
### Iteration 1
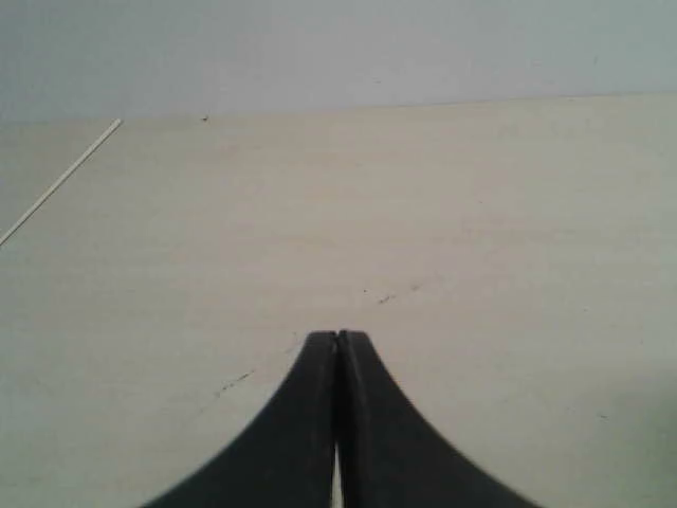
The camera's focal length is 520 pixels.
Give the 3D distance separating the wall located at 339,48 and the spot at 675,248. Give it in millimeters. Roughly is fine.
410

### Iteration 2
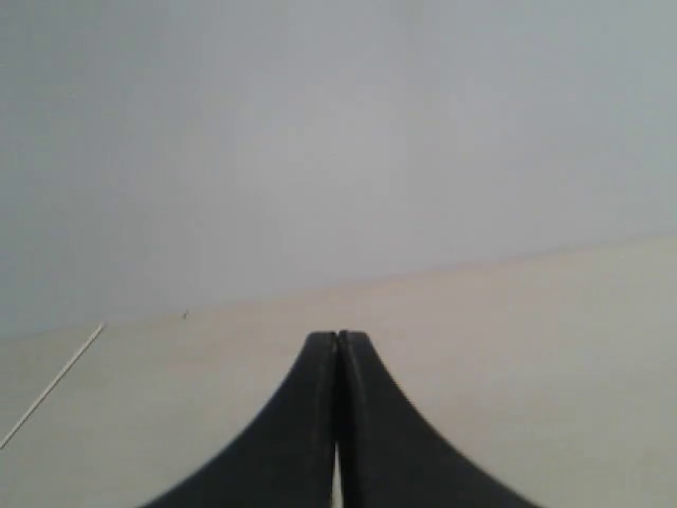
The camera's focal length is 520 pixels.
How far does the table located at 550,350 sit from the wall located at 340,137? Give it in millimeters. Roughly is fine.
329
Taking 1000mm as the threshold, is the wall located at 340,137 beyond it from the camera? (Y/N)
N
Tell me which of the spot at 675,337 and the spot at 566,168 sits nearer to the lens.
spot at 675,337
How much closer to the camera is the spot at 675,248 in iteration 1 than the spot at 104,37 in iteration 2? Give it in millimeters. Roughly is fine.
185
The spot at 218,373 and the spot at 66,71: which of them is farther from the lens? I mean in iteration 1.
spot at 66,71
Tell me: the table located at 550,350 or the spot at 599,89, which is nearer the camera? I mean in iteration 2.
table located at 550,350
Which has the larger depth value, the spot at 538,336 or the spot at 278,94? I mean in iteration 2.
spot at 278,94
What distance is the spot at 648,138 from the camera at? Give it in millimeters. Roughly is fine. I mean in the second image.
638
